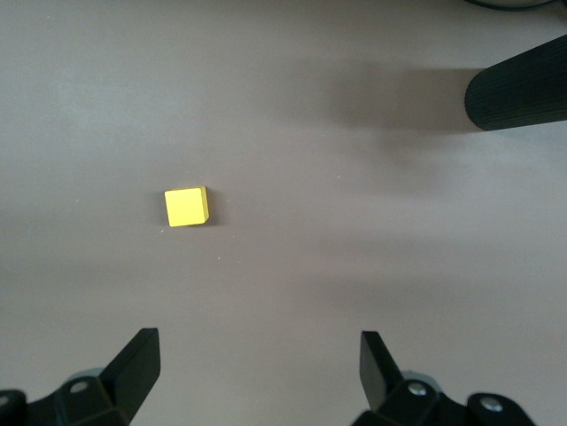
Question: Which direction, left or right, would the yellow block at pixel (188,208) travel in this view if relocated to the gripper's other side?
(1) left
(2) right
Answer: 2

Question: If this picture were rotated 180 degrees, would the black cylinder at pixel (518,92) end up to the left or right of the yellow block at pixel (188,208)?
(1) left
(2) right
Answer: 1

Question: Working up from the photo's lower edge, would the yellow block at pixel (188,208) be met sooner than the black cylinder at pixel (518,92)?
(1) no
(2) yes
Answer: 2

